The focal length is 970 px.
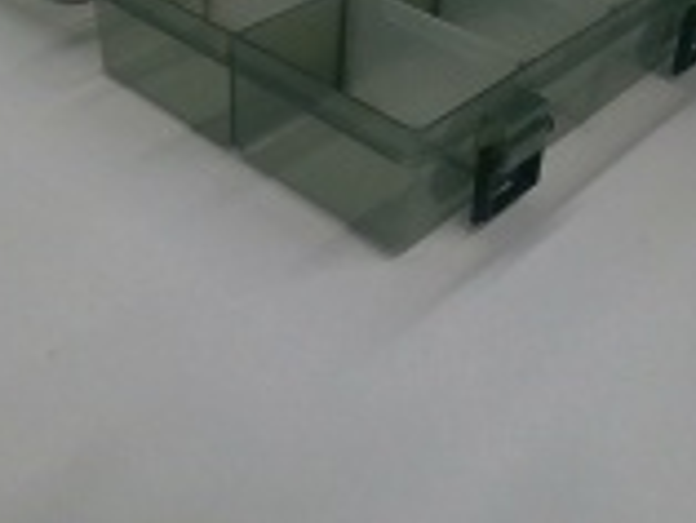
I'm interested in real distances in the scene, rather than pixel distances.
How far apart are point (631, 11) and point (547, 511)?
15.9cm

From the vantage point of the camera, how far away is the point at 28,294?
0.242 meters

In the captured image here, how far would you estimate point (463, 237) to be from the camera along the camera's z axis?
27.2 centimetres

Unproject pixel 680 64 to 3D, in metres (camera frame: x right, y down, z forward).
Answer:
(0.114, -0.068, 0.335)

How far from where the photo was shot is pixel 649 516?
0.688ft

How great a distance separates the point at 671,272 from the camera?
26.9 cm

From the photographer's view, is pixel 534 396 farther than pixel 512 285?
No

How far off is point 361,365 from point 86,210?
92 mm

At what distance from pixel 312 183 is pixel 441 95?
0.047 metres

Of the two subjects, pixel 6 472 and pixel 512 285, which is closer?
pixel 6 472

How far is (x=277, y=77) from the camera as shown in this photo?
25.4 centimetres

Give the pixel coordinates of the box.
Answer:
[423,15]

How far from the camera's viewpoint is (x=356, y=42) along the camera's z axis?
29.5cm

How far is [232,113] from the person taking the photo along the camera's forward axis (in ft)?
0.917

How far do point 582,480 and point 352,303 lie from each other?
7.3 centimetres

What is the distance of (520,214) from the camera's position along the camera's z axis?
282 mm

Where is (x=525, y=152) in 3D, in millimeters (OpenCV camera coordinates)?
(48, -30, 265)
